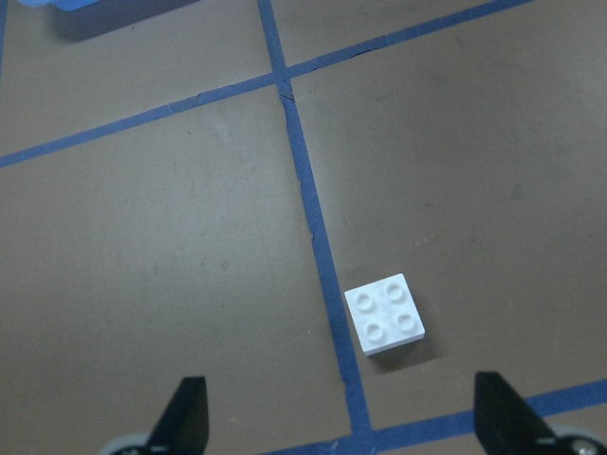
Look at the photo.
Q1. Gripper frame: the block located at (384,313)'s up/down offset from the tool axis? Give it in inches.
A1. 0.3 up

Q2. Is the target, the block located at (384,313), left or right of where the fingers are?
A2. right

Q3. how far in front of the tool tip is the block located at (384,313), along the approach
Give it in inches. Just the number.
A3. 2.4

